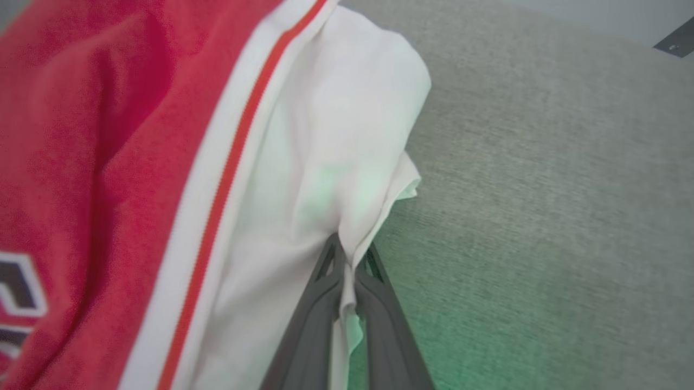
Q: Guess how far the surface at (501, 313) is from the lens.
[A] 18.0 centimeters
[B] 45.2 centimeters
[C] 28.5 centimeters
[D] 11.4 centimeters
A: [D]
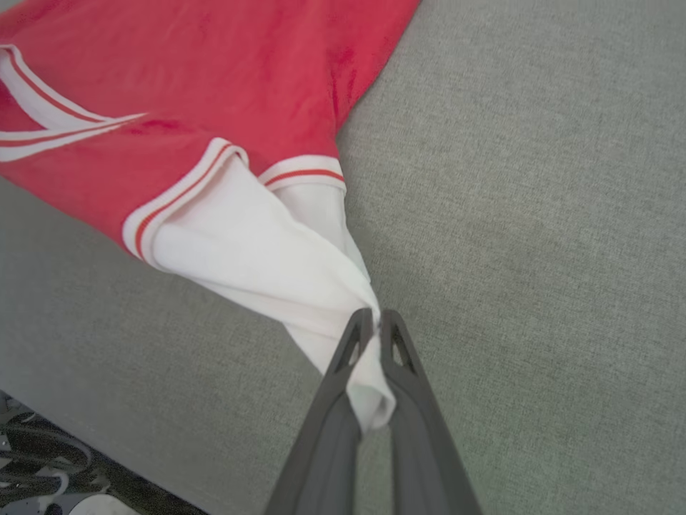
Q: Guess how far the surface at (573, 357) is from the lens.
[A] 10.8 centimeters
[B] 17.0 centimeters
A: [B]
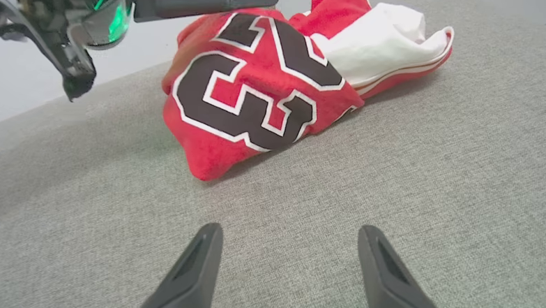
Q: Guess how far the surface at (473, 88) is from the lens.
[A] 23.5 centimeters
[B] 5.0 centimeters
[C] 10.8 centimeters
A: [A]
